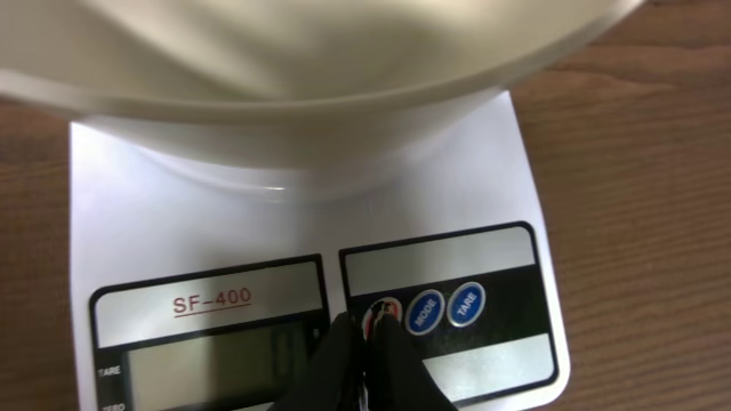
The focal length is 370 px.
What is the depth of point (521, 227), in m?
0.13
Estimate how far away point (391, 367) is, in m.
0.07
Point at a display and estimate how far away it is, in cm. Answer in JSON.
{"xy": [234, 369], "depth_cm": 10.9}
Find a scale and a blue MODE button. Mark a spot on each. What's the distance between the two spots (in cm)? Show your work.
Scale: at (219, 273), depth: about 11.2 cm
Blue MODE button: at (425, 312), depth: about 12.0 cm
Offset in the image plane: about 6.5 cm
Depth offset = 12.0 - 11.2 = 0.8 cm
Total distance = sqrt(offset in the image plane^2 + depth offset^2) = sqrt(6.5^2 + 0.8^2) = 6.5 cm
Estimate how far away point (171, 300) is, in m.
0.11
